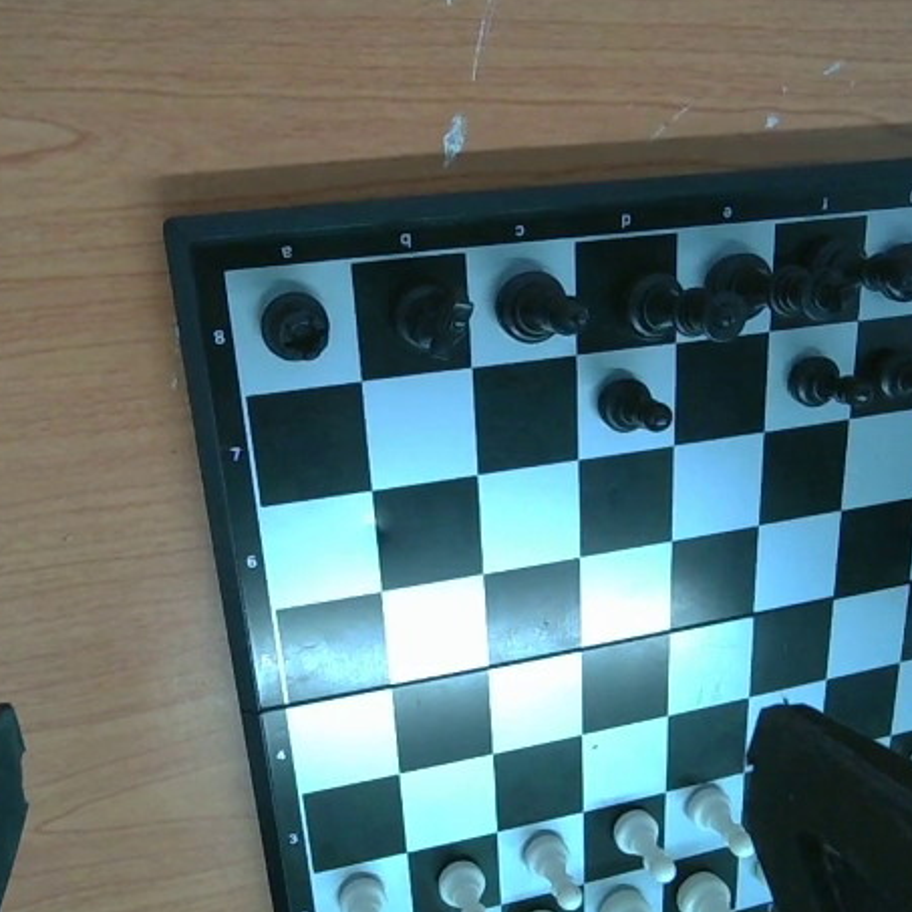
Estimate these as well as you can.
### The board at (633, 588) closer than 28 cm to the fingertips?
Yes

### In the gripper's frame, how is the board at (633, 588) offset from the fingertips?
7.9 cm right; 6.9 cm down; 14.1 cm forward

